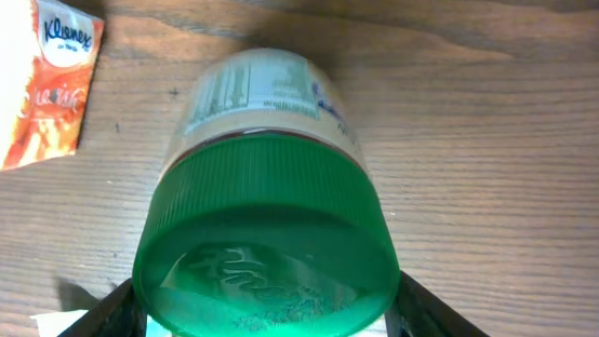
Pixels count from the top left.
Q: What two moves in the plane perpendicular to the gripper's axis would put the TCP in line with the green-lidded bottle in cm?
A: 0.2 centimeters to the right, 1.8 centimeters up.
